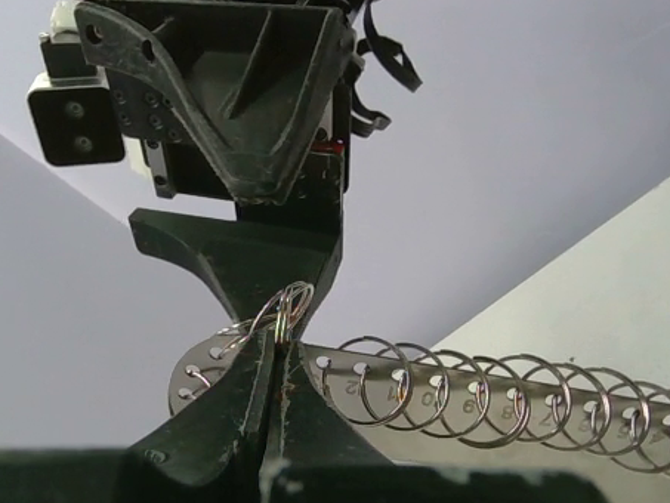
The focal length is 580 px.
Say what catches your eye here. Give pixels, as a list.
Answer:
- keyring (522,425)

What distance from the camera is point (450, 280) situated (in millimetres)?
877

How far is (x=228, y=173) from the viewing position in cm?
16.2

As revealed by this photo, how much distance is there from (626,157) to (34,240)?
2.674ft

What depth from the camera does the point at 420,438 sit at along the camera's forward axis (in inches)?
5.92

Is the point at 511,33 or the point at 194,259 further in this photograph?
the point at 511,33

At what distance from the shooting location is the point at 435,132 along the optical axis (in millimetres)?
757

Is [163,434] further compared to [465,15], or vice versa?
[465,15]

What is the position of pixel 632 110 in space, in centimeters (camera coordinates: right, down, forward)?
(33.2, -15.8, 68.0)

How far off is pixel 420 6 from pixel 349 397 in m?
0.620

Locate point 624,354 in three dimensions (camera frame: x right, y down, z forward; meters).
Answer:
(0.256, 0.091, 0.525)

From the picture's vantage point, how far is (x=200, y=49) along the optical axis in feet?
0.663

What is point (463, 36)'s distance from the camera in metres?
0.684

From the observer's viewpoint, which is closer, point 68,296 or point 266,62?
point 266,62

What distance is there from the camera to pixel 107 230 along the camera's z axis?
949 millimetres

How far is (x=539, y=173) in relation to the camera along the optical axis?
2.457 feet

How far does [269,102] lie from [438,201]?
0.651 metres

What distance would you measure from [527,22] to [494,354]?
379 millimetres
